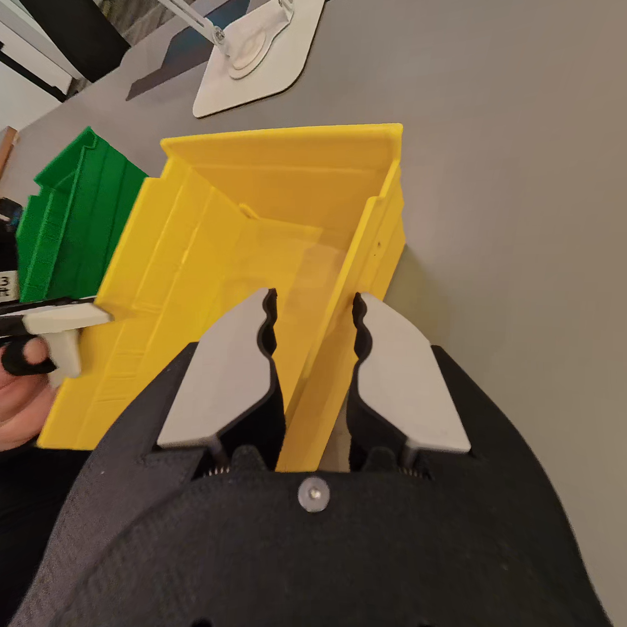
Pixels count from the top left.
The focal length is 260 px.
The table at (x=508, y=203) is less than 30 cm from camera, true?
Yes.
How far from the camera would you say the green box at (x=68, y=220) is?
32.8 cm.
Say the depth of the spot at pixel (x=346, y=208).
19.1 cm.
